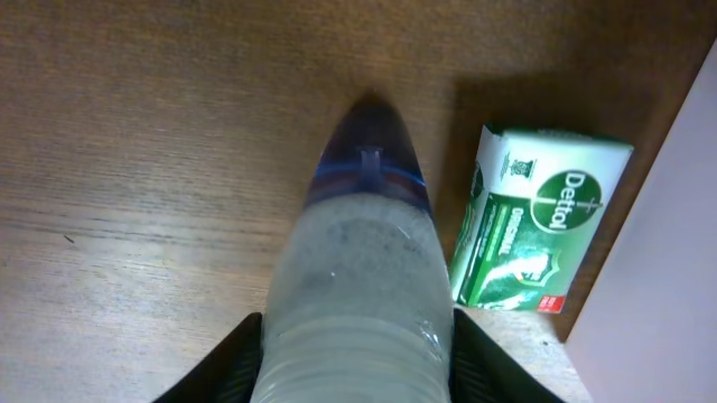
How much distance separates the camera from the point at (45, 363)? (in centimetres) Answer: 25.4 centimetres
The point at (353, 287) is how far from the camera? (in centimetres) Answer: 7.9 centimetres
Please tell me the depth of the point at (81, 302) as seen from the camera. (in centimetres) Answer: 22.7 centimetres
